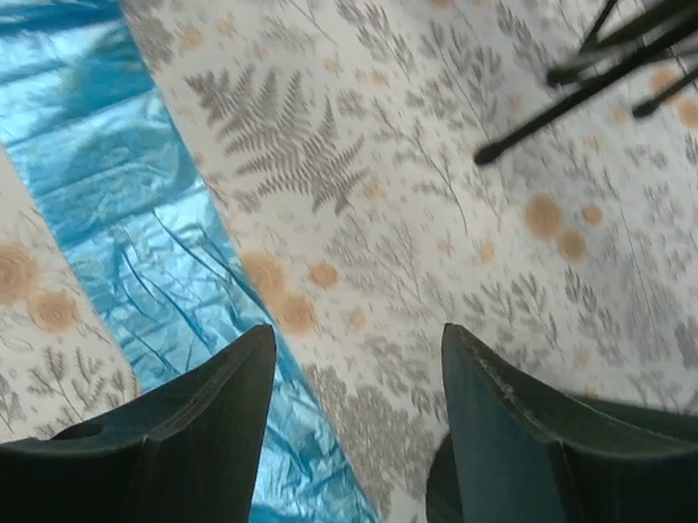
**Question:** What's the distance to the spot at pixel x=159, y=396 from the camera position (cm)? Tell me briefly.
**Answer:** Roughly 9.3 centimeters.

**Question:** The spot at pixel x=528, y=410 — depth (cm)? Tell me briefly.
**Answer:** The camera is 8.5 centimeters from the spot at pixel x=528, y=410.

**Question:** Is it the case that the spot at pixel x=414, y=219 is closer to the camera than the spot at pixel x=82, y=320?
**Answer:** no

**Question:** Please estimate how far the spot at pixel x=82, y=320 lies from the spot at pixel x=155, y=21. [cm] Tell me briefly.
**Answer:** Straight line: 23.1 centimeters.

**Question:** How far off is the spot at pixel x=118, y=64 from whoever took this picture (cm)? Tell me briefly.
**Answer:** I'd estimate 38.9 centimeters.

**Question:** In this picture, how far from the camera is the spot at pixel x=369, y=292 (cm)? Tell me briefly.
**Answer:** 42.9 centimeters.

**Question:** What is the distance between the camera and the spot at pixel x=155, y=21 (cm)? Tell me briefly.
**Answer:** 40.0 centimeters, roughly.

